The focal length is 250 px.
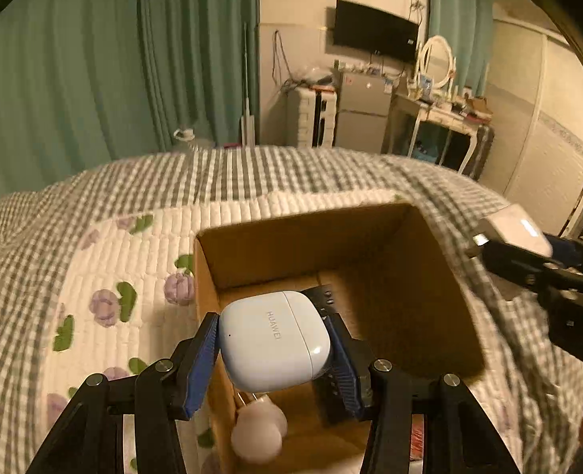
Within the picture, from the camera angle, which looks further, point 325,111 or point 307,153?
point 325,111

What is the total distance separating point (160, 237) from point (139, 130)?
1.676 metres

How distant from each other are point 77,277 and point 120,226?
0.106m

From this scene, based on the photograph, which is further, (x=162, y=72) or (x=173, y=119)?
(x=173, y=119)

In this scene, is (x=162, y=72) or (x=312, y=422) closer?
(x=312, y=422)

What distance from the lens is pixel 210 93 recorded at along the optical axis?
1667 millimetres

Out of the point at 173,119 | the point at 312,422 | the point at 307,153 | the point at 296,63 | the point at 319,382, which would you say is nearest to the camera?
the point at 312,422

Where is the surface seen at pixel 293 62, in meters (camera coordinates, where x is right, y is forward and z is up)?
(0.047, 1.570, 1.364)

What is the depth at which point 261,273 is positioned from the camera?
259mm

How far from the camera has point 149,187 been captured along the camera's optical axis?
14.51 inches

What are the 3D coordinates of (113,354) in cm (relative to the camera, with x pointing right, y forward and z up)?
(-19.0, 18.9, -12.3)

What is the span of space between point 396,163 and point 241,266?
1.407 feet

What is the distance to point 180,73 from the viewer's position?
59.17 inches

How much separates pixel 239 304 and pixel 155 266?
22.3 centimetres

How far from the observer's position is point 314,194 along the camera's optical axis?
15.37 inches

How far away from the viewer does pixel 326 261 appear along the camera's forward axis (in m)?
0.276

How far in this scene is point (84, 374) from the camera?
155mm

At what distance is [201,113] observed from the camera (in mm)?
1759

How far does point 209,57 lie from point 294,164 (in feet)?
5.708

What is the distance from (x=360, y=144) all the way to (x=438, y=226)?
5.111 feet

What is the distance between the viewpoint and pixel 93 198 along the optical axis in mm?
334

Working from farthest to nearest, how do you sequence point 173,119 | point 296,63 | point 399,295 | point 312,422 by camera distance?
point 173,119 → point 296,63 → point 399,295 → point 312,422

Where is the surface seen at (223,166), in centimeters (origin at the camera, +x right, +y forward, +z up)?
(-12.2, 42.4, 12.9)
